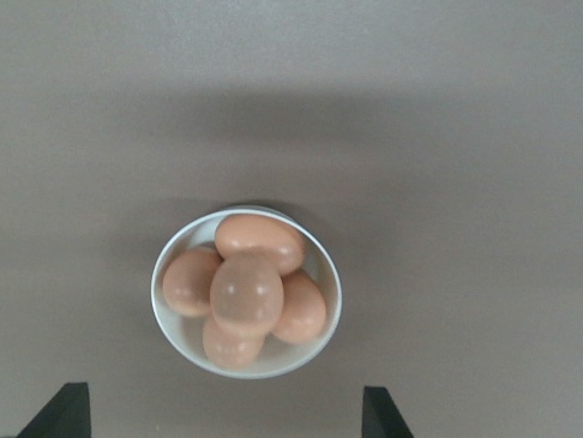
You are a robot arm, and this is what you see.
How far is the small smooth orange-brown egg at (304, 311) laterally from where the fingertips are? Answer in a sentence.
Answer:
Seen from the wrist camera, the small smooth orange-brown egg at (304, 311) is offset from the fingertips by 1.5 inches to the right.
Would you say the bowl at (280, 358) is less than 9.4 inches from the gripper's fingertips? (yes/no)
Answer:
Yes
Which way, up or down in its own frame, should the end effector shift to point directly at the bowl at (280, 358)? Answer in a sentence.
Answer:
In the gripper's frame, the vertical direction toward the bowl at (280, 358) is down.
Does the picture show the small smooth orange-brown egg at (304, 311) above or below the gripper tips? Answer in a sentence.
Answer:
The small smooth orange-brown egg at (304, 311) appears above the gripper tips in the picture.
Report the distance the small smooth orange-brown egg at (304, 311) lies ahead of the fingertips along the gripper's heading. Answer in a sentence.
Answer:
To be level with the small smooth orange-brown egg at (304, 311), the gripper must still advance 4.9 inches.
